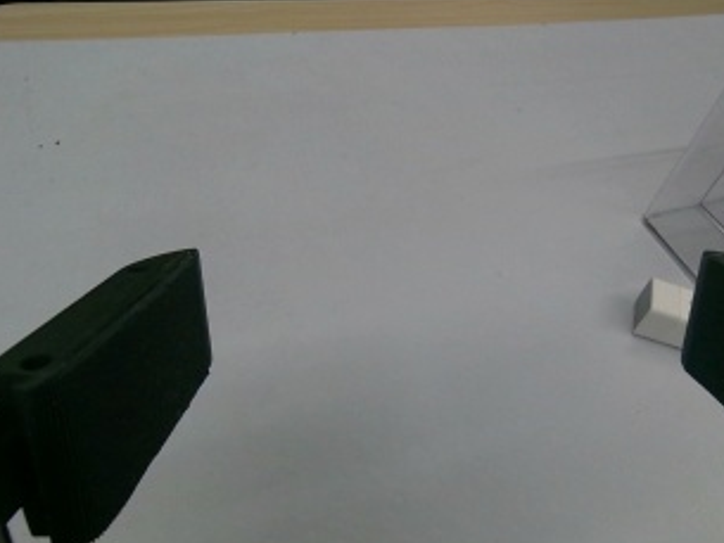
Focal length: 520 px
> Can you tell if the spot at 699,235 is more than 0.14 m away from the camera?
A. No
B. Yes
B
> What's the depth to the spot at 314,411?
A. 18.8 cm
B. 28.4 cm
A
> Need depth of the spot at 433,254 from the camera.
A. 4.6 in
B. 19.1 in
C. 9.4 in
C
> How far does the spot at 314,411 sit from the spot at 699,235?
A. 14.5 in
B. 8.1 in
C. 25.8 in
B
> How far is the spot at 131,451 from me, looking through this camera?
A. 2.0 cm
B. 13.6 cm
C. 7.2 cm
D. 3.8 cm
C
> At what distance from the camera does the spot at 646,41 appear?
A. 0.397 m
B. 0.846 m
A
